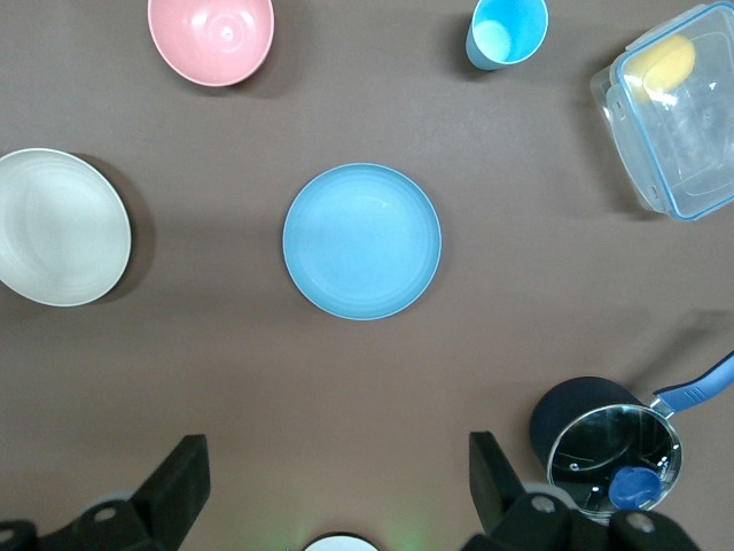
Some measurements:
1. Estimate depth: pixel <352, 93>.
53.6 centimetres
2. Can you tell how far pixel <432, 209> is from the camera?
54.8 centimetres
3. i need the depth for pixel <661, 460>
55.2 centimetres
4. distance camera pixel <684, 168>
50.1 centimetres
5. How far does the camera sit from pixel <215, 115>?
54.1 centimetres
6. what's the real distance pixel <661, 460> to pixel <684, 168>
35.9 centimetres
